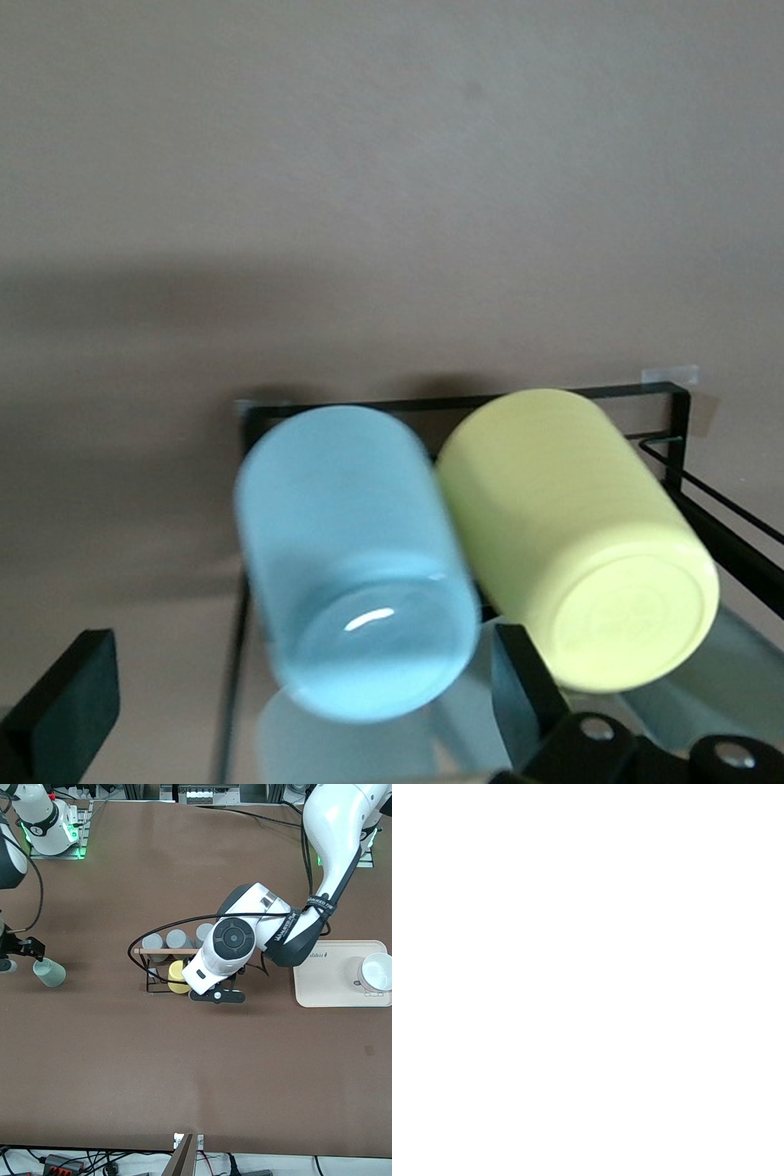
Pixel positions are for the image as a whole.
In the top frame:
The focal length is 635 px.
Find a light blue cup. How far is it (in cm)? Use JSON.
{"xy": [351, 564], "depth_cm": 17.5}
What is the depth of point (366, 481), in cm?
20.0
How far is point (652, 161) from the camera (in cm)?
29.9
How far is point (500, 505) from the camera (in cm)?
20.1
